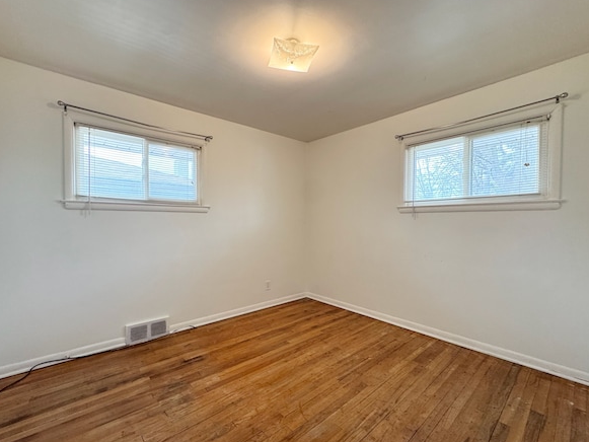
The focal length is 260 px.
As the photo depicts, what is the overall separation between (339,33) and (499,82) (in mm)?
1683

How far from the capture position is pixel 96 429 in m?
1.45

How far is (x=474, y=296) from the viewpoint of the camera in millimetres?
2565

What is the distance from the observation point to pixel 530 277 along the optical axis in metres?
2.27

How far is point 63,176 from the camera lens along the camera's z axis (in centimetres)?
219

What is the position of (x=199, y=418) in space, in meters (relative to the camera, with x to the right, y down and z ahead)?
(-0.60, 1.23, 1.56)

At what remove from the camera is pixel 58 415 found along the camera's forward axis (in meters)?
1.55

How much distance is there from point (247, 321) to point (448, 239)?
8.05 feet

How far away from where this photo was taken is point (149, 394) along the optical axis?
1.76 metres

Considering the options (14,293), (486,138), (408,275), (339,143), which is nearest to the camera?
(14,293)

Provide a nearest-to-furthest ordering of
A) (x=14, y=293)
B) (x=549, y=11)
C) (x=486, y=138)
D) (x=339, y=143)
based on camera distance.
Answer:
(x=549, y=11) < (x=14, y=293) < (x=486, y=138) < (x=339, y=143)

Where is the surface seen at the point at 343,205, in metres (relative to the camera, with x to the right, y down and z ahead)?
(0.69, -0.22, 3.72)

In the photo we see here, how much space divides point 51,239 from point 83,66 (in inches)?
57.9

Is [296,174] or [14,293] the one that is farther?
[296,174]

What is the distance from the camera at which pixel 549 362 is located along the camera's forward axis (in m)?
2.16

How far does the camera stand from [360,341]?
2.66 m

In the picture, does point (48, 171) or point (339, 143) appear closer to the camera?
point (48, 171)

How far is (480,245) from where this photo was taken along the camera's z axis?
2.54m

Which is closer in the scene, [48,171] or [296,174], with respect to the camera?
[48,171]

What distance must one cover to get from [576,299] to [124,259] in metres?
3.93

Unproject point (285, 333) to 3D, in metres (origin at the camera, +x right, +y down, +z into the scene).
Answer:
(-0.11, 1.24, 2.82)

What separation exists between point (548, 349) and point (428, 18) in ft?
8.85

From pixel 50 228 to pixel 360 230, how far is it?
3.27m
